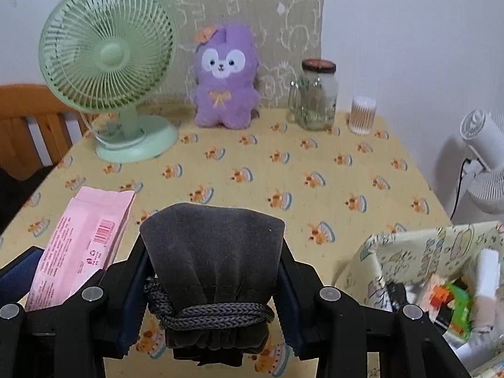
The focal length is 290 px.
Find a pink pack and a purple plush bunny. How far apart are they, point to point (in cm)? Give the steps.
Pink pack: at (84, 241), depth ≈ 13.2 cm
Purple plush bunny: at (226, 61), depth ≈ 55.5 cm
Difference in the image plane ≈ 27.0 cm
Depth difference = 55.5 - 13.2 = 42.3 cm
Straight-line distance = √(difference in the image plane² + depth difference²) = √(27.0² + 42.3²) = 50.2 cm
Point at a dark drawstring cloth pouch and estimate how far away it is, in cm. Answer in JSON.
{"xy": [208, 254], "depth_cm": 9.4}
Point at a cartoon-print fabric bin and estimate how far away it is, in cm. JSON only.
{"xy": [397, 256], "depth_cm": 21.7}
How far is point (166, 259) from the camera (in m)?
0.092
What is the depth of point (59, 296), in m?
0.115
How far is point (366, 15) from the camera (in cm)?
51.6
